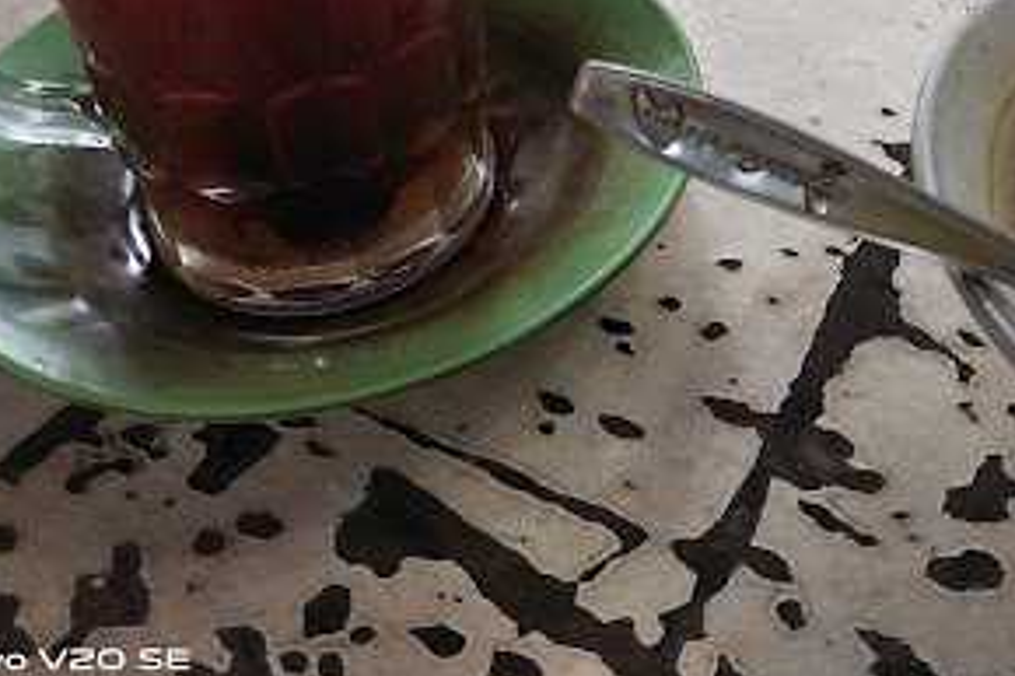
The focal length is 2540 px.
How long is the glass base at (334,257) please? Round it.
0.05 m
